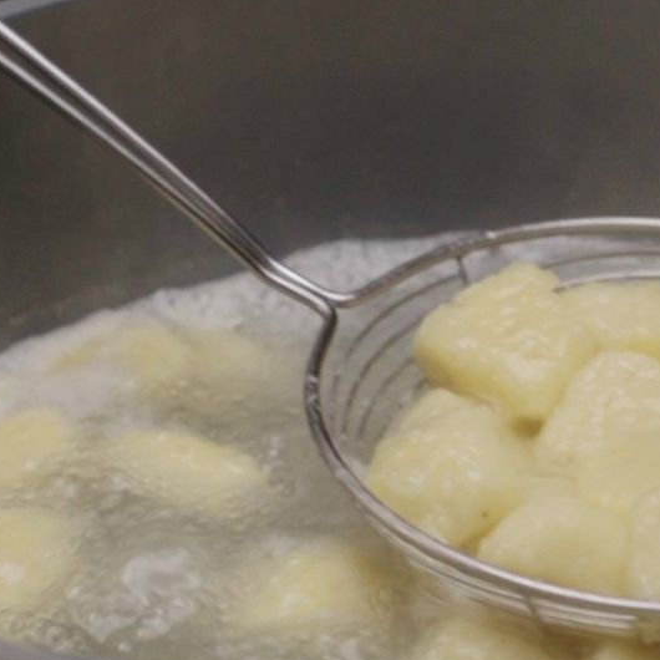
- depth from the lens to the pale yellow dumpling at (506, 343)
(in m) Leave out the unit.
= 0.478
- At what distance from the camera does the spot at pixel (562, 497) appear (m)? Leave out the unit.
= 0.436
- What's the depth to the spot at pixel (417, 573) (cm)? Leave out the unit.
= 45.3
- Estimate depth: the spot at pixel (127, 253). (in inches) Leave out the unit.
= 21.2
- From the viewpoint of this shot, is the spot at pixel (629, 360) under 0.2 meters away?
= no
